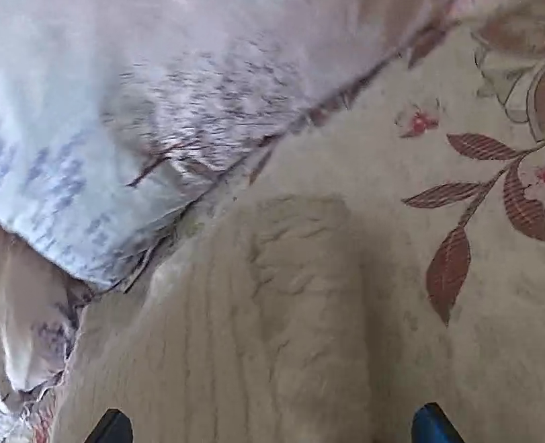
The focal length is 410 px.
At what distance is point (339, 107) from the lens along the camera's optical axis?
24.3 centimetres

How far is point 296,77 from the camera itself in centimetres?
22.3

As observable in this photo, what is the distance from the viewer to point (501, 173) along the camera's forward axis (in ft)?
0.509

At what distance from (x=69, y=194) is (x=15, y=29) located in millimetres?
125

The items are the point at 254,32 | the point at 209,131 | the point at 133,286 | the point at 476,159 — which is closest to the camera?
the point at 476,159

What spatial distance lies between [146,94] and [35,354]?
28.1 centimetres

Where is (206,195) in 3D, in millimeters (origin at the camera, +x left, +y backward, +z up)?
(48, -305, 20)

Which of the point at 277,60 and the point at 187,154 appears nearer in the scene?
the point at 277,60

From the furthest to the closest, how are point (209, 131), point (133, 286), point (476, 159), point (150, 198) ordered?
point (133, 286) > point (150, 198) > point (209, 131) > point (476, 159)

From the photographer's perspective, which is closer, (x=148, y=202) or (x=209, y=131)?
(x=209, y=131)

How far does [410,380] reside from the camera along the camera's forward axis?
14.4 cm

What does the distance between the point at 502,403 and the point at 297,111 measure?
193 millimetres

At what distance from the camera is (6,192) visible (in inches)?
10.49

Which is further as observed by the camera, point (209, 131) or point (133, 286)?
point (133, 286)

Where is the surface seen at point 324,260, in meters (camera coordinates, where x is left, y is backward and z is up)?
(-0.021, -0.166, -0.015)

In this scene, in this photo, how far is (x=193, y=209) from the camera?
0.310m

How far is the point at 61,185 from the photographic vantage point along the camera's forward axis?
26.0 cm

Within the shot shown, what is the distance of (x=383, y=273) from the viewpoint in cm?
17.6

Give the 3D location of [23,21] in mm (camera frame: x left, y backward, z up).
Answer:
(132, -179, 116)

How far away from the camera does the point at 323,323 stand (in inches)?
5.86

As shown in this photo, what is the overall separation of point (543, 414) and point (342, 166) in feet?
0.514

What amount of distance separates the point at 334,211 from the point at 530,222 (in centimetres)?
8.5

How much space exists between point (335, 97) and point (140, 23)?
4.81 inches
